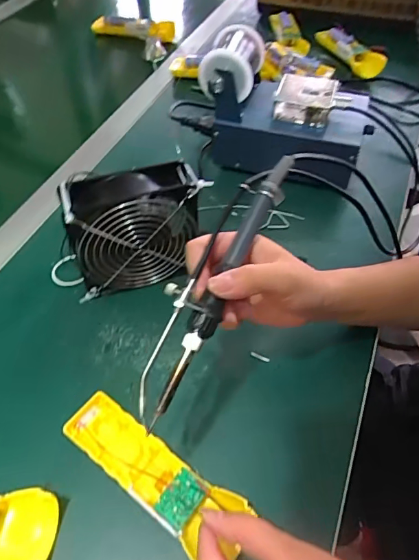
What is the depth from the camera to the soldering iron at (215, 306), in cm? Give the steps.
Edge pixels: (288, 156), (146, 434)
Real size across the line of sight: about 21.7 cm
Size in pixels = sqrt((288 - 146)^2 + (434 - 156)^2) = 312 px
Focal length: about 420 px
Distance = focal length * real size / size in pixels = 420 * 21.7 / 312 = 29.2 cm
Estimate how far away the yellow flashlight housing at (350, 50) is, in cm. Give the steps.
Edge pixels: (316, 32), (381, 71)
Real size across the line of sight: about 12.8 cm
Size in pixels = sqrt((381 - 316)^2 + (71 - 32)^2) = 76 px
Distance = focal length * real size / size in pixels = 420 * 12.8 / 76 = 70.7 cm
